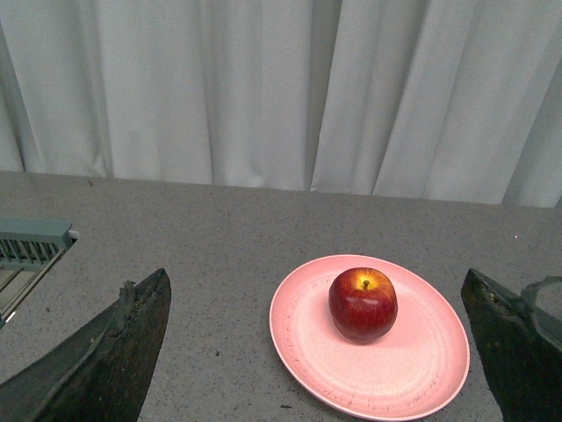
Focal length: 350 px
Before I do anything, I need to know how wide the apple is.
Answer: 3 inches
I need to know which is nearer the camera, the apple or the grey-green slotted fixture.
A: the grey-green slotted fixture B: the apple
Answer: B
